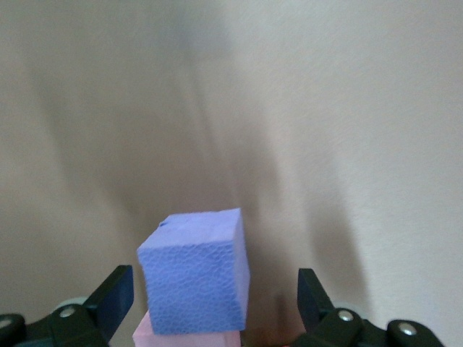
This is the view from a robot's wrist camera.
left or right to line up w/ the pink block at pixel <143, 336>?
Options: right | left
left
Quick sanity check: is the light blue matte foam cube at pixel <193, 259> closer than 4 centimeters to the end effector tips?
Options: No | Yes
Yes
find the forward offset of the pink block at pixel <143, 336> from the fingertips along the gripper's axis
0.8 centimeters
How far above or below the gripper's pointing line is the pink block at pixel <143, 336> in the wrist camera image?
Options: up by 4.0 centimeters | down by 4.0 centimeters
down by 4.0 centimeters
